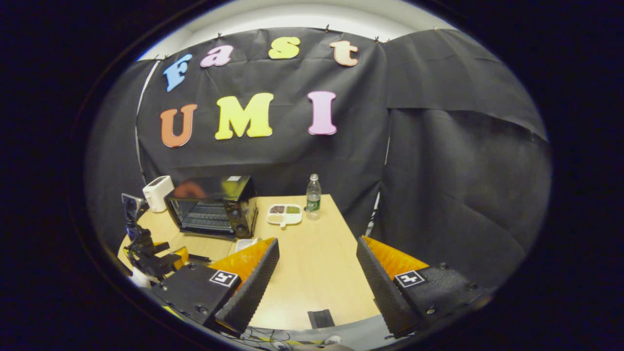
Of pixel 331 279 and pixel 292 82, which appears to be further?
pixel 292 82

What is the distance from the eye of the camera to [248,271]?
0.268ft

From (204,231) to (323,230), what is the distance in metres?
0.488

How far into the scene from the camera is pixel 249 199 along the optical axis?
0.584m

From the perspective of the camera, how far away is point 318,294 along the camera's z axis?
0.306 meters

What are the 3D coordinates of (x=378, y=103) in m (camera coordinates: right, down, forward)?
(0.414, -0.546, 0.828)

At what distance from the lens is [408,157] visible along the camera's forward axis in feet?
2.443

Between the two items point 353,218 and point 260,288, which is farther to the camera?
point 353,218

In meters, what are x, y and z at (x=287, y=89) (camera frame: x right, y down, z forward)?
(-0.149, -0.586, 0.761)

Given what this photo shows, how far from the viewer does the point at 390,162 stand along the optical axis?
2.981 ft

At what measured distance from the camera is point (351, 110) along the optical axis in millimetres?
854

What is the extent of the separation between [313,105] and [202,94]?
2.389ft

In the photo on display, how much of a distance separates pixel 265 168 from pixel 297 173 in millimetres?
189

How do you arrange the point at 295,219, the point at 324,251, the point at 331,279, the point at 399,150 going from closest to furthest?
the point at 331,279 → the point at 324,251 → the point at 295,219 → the point at 399,150

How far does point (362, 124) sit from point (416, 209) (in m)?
0.643

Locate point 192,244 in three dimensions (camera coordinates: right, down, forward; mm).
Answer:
(-477, 292, 422)

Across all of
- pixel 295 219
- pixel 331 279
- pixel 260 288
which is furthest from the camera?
pixel 295 219

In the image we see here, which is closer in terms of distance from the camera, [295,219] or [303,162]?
[295,219]

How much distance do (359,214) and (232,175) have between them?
0.943 meters

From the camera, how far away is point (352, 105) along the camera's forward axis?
0.837 m

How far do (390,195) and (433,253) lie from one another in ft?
1.674

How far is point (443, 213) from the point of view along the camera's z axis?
49.6cm

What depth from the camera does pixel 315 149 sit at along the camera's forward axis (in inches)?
35.34
